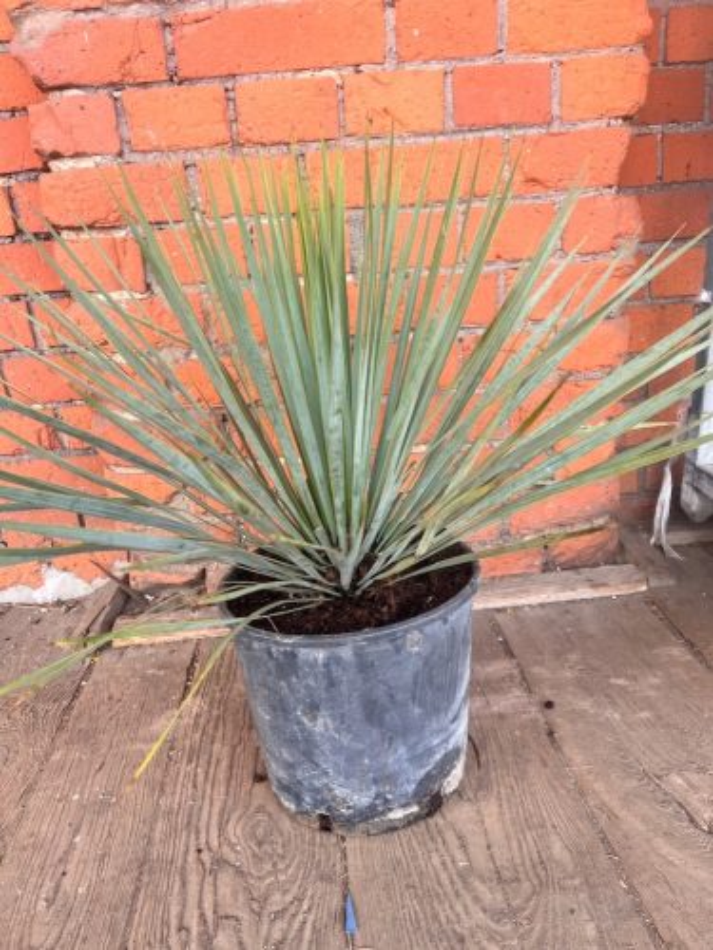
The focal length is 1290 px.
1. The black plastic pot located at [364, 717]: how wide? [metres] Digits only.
0.261
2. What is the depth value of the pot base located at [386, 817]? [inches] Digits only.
60.5
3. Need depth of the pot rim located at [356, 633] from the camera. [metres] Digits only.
1.441
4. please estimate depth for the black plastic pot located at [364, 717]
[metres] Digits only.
1.482
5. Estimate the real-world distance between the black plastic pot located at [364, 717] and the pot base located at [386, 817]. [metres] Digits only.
0.145
